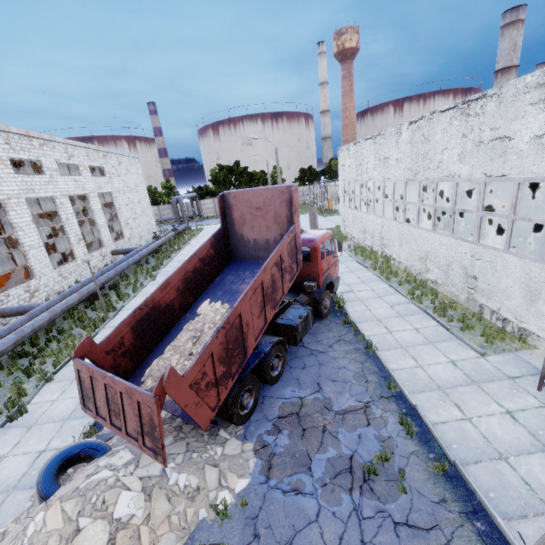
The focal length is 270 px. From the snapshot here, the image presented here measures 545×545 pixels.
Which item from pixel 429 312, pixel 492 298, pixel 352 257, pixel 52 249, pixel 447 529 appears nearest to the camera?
pixel 447 529

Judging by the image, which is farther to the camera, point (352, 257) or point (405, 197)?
point (352, 257)

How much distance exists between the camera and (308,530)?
497 cm

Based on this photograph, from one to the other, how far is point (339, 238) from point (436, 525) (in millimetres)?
20966

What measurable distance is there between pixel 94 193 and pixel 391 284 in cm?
2757

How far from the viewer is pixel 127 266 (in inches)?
850

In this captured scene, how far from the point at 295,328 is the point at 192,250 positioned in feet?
72.4

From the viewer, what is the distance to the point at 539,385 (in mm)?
7113

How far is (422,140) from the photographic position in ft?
42.2

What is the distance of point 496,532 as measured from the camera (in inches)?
182

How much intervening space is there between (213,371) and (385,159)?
16.3m

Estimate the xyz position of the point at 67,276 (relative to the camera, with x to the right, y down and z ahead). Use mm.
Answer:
(-15889, 297, 21141)

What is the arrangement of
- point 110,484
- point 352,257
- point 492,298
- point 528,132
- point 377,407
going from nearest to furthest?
point 110,484 → point 377,407 → point 528,132 → point 492,298 → point 352,257

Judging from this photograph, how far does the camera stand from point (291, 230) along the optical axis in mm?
8328

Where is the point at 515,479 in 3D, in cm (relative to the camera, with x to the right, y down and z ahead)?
(476, 405, 534)

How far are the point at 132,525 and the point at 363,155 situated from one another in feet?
71.3

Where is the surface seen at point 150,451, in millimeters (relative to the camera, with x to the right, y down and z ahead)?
(-2261, 3317, 5043)

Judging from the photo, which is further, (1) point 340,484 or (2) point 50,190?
(2) point 50,190

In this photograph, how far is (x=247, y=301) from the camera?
6.63m

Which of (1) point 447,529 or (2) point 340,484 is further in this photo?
(2) point 340,484

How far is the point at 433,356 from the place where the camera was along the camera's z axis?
8914 millimetres

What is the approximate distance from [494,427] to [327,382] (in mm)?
3988

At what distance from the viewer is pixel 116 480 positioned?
5.32 m
